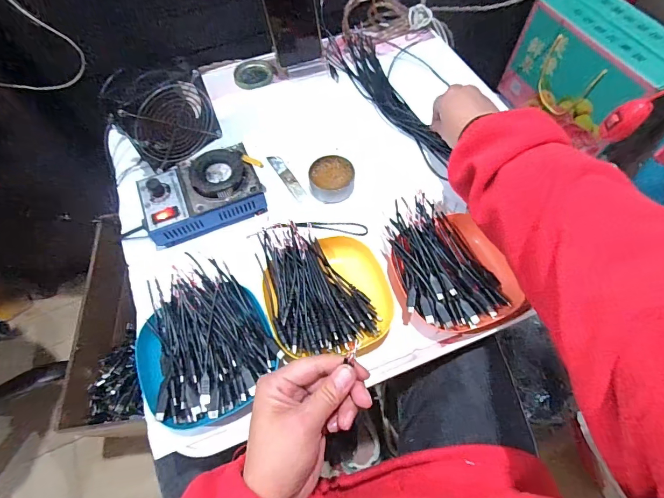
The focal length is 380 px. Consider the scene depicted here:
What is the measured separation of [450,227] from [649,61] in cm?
60.6

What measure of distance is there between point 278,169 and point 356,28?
0.332 meters

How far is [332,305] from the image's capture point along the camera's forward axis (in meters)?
0.410

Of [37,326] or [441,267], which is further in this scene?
[37,326]

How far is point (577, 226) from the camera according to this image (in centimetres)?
30.5

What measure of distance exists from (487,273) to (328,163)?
0.836 ft

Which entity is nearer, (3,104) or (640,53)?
(3,104)

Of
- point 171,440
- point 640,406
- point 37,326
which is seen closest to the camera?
point 640,406

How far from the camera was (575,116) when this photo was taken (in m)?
0.832

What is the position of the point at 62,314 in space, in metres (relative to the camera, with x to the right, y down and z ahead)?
(-0.740, 0.181, 1.028)

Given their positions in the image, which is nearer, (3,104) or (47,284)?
(3,104)

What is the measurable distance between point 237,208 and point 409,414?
346 mm

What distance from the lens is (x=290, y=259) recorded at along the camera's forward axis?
431 mm

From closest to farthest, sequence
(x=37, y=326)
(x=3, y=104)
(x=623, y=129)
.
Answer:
1. (x=623, y=129)
2. (x=3, y=104)
3. (x=37, y=326)

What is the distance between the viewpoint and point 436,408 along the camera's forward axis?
0.461 metres

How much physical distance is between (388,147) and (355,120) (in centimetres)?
7.8

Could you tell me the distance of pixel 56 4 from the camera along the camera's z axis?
1.645ft

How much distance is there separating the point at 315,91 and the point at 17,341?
1006mm

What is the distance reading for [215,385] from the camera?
1.247 feet

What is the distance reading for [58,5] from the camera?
1.653 feet

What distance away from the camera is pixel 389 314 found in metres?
0.424

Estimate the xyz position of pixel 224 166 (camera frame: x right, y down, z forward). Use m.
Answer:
(-0.138, -0.105, 0.480)

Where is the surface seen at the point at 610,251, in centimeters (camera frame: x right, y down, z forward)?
(20.7, 0.2, 27.8)
